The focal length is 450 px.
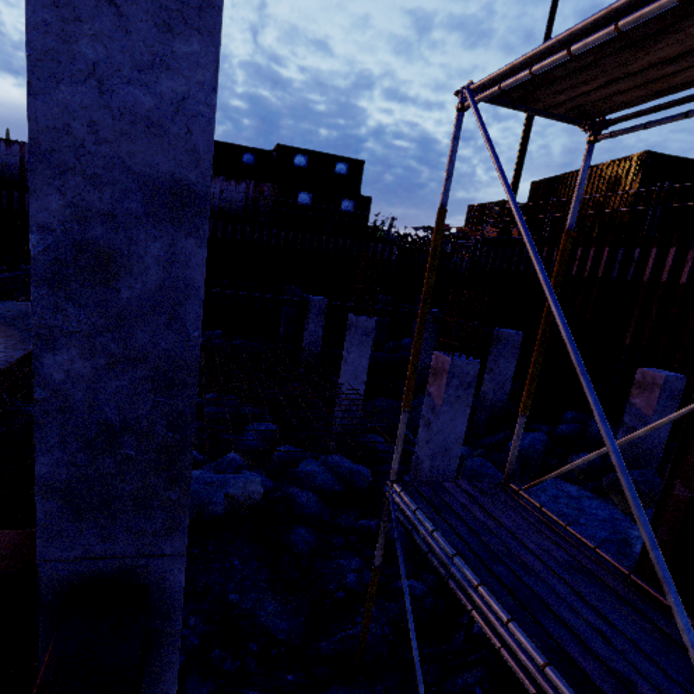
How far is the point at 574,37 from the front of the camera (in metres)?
3.15

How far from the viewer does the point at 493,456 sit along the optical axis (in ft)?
39.4

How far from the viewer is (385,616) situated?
641 cm

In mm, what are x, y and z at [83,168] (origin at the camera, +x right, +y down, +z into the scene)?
(-920, -618, 1522)

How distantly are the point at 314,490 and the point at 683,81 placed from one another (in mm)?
9348

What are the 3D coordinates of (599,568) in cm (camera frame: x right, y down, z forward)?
(221, 197, 405)

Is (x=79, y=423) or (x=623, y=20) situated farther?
(x=623, y=20)

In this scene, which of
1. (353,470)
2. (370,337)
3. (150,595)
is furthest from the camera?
(370,337)

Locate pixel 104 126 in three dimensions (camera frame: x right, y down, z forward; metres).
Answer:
(-0.84, -0.75, 1.52)

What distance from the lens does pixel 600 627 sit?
3293 millimetres

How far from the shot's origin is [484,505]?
4868 mm

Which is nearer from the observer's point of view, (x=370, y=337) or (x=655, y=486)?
(x=655, y=486)

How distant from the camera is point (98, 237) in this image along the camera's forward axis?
1.58 m

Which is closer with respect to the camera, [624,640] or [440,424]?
[624,640]

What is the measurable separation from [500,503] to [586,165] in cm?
362

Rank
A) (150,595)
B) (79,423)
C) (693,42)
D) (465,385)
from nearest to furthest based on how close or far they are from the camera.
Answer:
(79,423), (150,595), (693,42), (465,385)

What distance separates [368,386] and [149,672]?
2101 centimetres

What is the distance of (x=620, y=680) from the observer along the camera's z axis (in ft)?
9.42

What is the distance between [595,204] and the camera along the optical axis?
53.8 ft

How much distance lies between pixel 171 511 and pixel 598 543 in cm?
753

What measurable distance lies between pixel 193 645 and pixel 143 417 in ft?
16.8

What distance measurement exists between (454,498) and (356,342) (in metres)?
8.18

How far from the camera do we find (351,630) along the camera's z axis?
20.2ft
